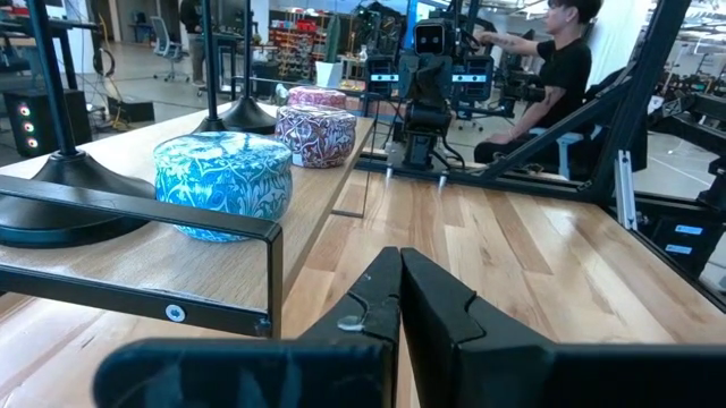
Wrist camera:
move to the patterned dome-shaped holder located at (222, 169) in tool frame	left: 0.074m, up: 0.015m and forward: 0.064m
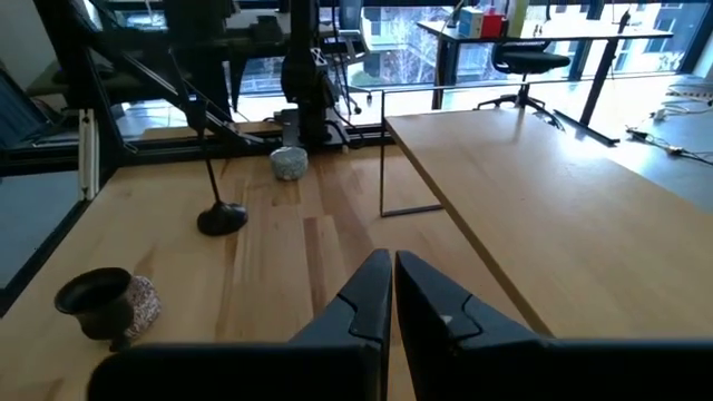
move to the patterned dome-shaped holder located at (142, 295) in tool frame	left: 0.231m, down: 0.157m and forward: 0.204m
